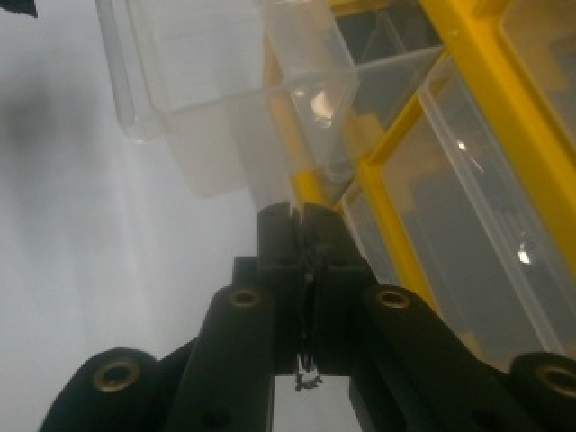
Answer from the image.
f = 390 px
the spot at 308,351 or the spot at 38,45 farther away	the spot at 38,45
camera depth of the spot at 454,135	13 centimeters
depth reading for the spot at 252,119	14 centimeters
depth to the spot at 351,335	8 centimeters
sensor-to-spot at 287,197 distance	33 centimeters
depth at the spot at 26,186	30 centimeters
